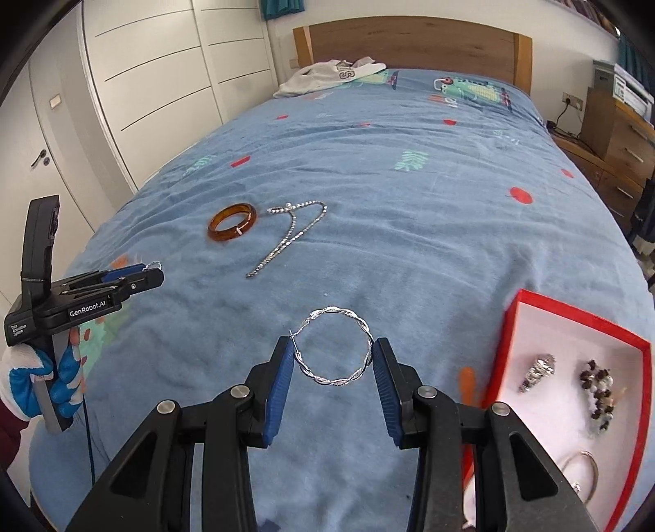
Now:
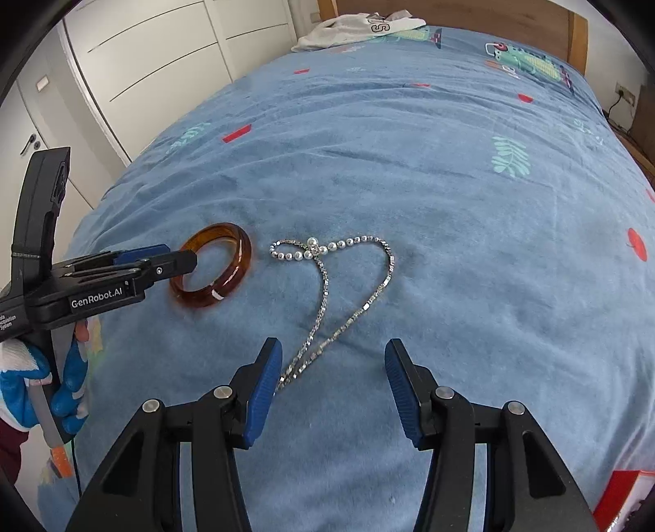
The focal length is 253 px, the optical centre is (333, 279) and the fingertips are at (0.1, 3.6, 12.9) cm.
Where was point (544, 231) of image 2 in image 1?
[420, 192]
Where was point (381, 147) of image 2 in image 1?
[328, 164]
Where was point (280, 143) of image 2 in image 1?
[270, 167]
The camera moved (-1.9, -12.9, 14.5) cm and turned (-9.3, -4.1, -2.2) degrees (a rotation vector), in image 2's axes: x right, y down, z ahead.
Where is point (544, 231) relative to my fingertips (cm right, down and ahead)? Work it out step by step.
Same point in image 1: (420, 192)
Lens distortion: too large to triangulate
Estimated depth ≈ 14.7 cm
Right of the camera ≈ 16.9 cm
Down from the camera ≈ -3.9 cm
From the fingertips = (right, down, depth) − fingertips = (16.9, -3.9, 14.7) − (0.1, 3.6, 12.9) = (16.8, -7.5, 1.8) cm
Between the fingers? no
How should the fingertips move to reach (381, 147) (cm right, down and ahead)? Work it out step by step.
Same point in image 1: (328, 164)
Lens distortion: noticeable, but triangulation still works here
Corrected for the turn = (328, 164) rotated by (9.3, 4.1, 2.2) degrees = (352, 110)
Parallax in y = 110 − 147 = -37 px
Pixels from centre = 110 − 279 = -169 px
Depth = (focal length × move down − pixels from centre × move ahead) / parallax = (253 × (-12.9) − (-169) × 14.5) / (-37) = (-3263.7 − (-2450.5)) / (-37) = -813.2 / (-37) = 22.0 cm
Right of the camera ≈ 4.7 cm
Down from the camera ≈ -12.9 cm
From the fingertips = (right, down, depth) − fingertips = (4.7, -12.9, 22.0) − (0.1, 3.6, 12.9) = (4.6, -16.5, 9.1) cm
Between the fingers? no
